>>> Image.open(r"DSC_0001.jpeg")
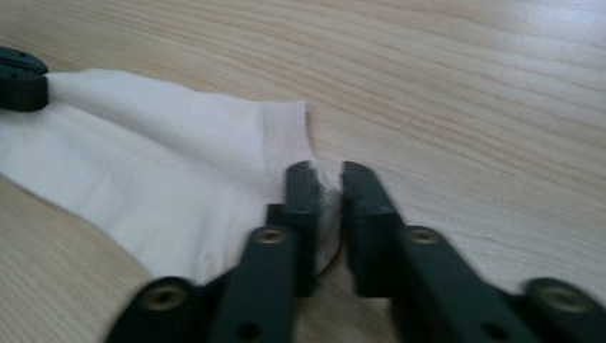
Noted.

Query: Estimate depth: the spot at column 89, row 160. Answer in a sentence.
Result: From the viewpoint of this photo, the spot at column 89, row 160 is 14.0 centimeters away.
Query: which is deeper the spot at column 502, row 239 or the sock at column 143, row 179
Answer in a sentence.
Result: When the spot at column 502, row 239 and the sock at column 143, row 179 are compared by camera distance, the farther is the sock at column 143, row 179.
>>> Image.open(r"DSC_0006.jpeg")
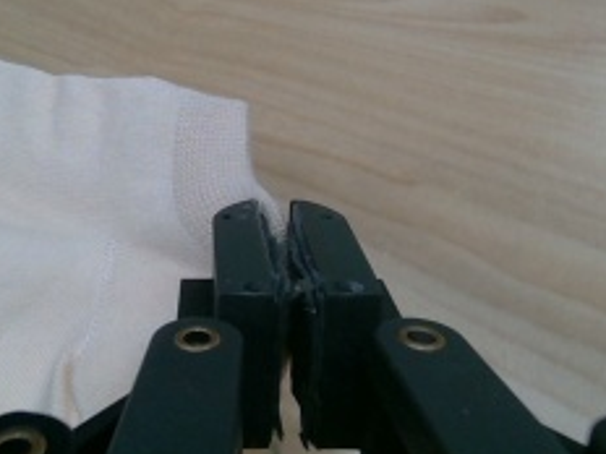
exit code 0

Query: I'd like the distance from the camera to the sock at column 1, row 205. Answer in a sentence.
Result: The sock at column 1, row 205 lies at roughly 12.3 centimeters from the camera.
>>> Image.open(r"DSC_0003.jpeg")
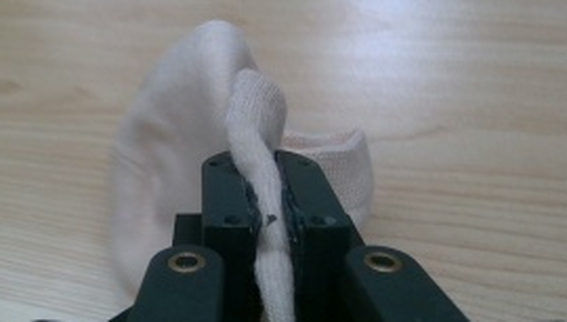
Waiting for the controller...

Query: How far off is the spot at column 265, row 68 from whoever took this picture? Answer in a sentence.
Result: From the viewpoint of this photo, the spot at column 265, row 68 is 20.2 centimeters away.
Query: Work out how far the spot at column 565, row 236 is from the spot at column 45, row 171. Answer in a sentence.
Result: Measured in 3D, the distance from the spot at column 565, row 236 to the spot at column 45, row 171 is 18.0 centimeters.
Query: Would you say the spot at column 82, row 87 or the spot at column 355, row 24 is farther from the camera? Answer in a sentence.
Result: Of the spot at column 82, row 87 and the spot at column 355, row 24, the more distant from the viewpoint is the spot at column 355, row 24.
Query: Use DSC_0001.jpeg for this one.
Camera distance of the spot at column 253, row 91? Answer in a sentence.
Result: The estimated depth of the spot at column 253, row 91 from the camera is 14.8 centimeters.
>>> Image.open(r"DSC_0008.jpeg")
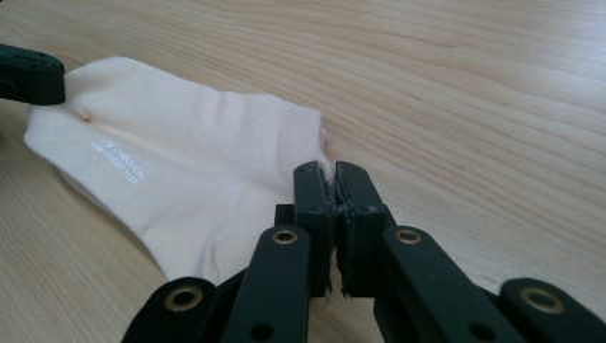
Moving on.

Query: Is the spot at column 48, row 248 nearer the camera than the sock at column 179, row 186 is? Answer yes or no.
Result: No
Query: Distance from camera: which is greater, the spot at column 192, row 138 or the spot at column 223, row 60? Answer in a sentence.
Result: Of the spot at column 192, row 138 and the spot at column 223, row 60, the more remote from the camera is the spot at column 223, row 60.
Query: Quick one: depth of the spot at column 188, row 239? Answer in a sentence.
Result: The camera sees the spot at column 188, row 239 at a depth of 10.6 centimeters.
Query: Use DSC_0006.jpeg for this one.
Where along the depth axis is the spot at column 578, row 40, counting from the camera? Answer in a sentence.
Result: The spot at column 578, row 40 lies at roughly 22.5 centimeters from the camera.
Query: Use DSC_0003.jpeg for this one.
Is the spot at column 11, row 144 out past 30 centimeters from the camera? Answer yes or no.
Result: No
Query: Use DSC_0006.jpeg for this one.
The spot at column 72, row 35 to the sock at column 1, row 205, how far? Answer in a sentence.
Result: The distance from the spot at column 72, row 35 to the sock at column 1, row 205 is 17.8 centimeters.
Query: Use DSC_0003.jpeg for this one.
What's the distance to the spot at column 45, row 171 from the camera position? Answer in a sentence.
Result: Seen from the camera, the spot at column 45, row 171 lies at a depth of 16.5 centimeters.
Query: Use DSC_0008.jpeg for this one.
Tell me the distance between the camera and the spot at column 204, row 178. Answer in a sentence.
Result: The camera sees the spot at column 204, row 178 at a depth of 12.5 centimeters.
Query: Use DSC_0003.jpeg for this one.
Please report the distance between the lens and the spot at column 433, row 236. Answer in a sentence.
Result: As far as I can tell, the spot at column 433, row 236 is 15.4 centimeters from the camera.
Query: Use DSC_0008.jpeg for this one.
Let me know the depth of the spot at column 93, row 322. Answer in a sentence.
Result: In camera coordinates, the spot at column 93, row 322 has a depth of 13.5 centimeters.
